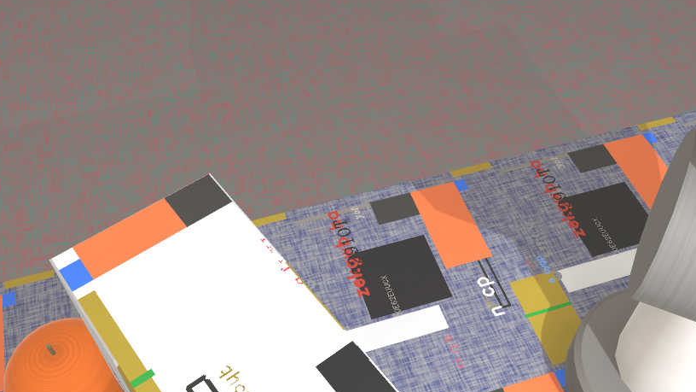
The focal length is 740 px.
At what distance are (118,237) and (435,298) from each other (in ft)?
1.120

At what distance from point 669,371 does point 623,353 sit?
0.043 m

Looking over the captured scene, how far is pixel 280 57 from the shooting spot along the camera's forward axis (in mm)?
1797

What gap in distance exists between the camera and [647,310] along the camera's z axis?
43.0 centimetres

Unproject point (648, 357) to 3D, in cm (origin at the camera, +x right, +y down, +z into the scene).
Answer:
(17.8, 9.5, 43.7)

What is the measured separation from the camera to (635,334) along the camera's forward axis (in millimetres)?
449

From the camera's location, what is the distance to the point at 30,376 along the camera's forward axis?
0.439 meters

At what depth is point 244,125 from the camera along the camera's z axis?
1655mm

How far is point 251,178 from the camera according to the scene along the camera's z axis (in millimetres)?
1558

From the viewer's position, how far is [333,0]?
6.356 feet

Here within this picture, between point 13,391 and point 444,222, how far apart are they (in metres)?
0.329

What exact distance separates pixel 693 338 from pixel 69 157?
1438mm

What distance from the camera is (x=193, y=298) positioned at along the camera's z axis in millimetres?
231

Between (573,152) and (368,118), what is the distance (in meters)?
1.046

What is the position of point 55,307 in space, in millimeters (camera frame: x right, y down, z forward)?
(-214, 81, 547)

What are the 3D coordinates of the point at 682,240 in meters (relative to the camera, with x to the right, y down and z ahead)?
(0.156, 0.021, 0.344)

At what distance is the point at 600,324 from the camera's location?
498mm

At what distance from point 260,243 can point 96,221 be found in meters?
1.330
